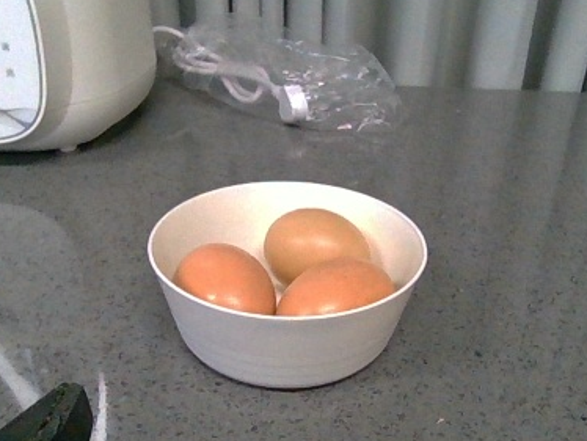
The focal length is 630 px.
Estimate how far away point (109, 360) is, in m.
0.271
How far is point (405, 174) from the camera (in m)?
0.458
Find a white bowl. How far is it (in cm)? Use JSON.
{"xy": [261, 350], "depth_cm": 23.4}
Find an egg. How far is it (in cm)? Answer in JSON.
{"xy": [215, 272], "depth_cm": 25.6}
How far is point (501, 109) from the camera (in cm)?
60.7
